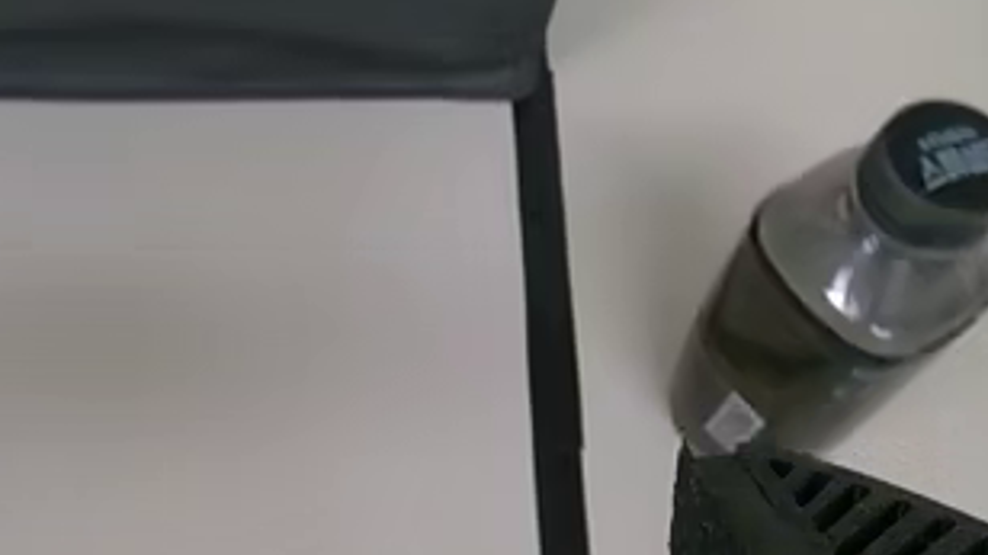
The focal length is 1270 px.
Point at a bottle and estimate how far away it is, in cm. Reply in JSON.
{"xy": [864, 267], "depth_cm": 35.2}
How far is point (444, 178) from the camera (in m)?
0.52
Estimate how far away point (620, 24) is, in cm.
56.2
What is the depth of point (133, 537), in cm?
44.9
